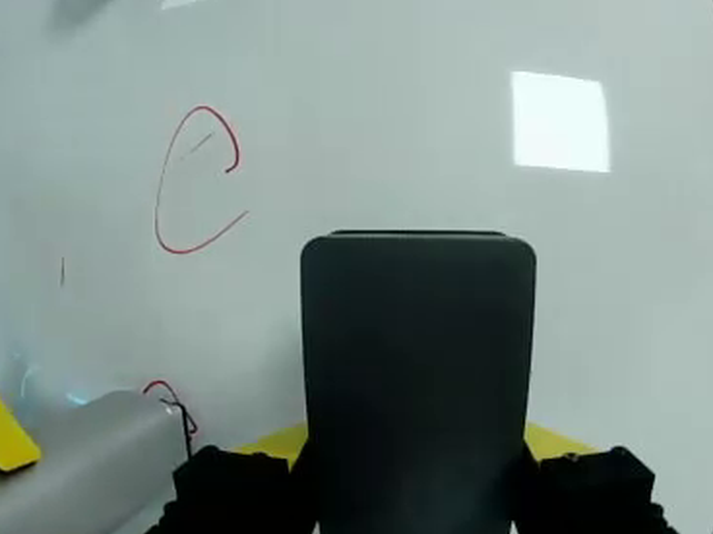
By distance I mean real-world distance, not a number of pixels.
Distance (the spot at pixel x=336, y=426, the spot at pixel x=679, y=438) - 8 inches
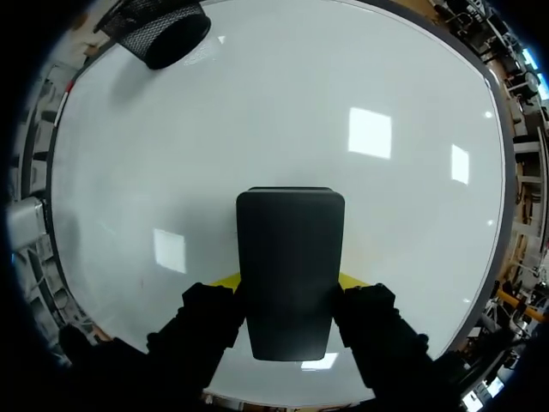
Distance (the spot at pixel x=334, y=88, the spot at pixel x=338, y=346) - 9 inches
